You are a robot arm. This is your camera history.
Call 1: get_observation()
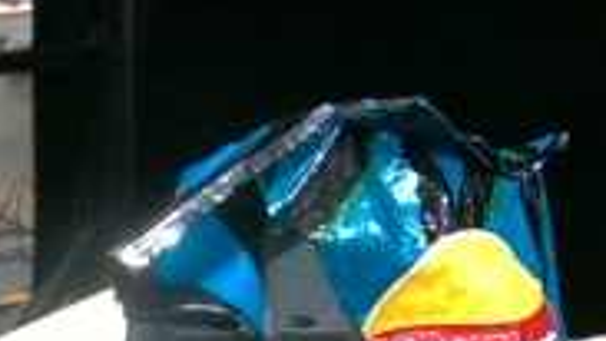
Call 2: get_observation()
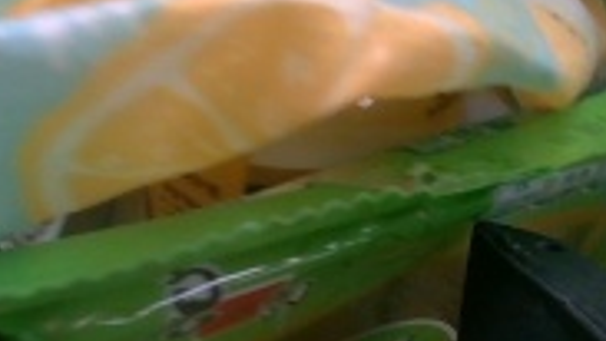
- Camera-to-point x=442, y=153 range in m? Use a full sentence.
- The depth of point x=442, y=153 is 0.08 m.
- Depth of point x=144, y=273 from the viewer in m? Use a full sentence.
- The distance between the camera and point x=144, y=273 comes out to 0.07 m.
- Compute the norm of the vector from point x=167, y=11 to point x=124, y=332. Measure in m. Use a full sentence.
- The distance separating point x=167, y=11 and point x=124, y=332 is roughly 0.03 m.
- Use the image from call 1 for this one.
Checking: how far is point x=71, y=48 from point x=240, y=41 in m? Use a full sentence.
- The distance separating point x=71, y=48 and point x=240, y=41 is roughly 0.38 m.
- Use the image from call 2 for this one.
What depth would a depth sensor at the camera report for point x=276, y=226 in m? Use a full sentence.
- Looking through the camera, point x=276, y=226 is about 0.07 m away.
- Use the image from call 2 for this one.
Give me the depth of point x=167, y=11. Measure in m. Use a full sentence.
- The distance between the lens and point x=167, y=11 is 0.06 m.
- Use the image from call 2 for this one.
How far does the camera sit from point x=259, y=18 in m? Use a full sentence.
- The camera depth at point x=259, y=18 is 0.06 m.
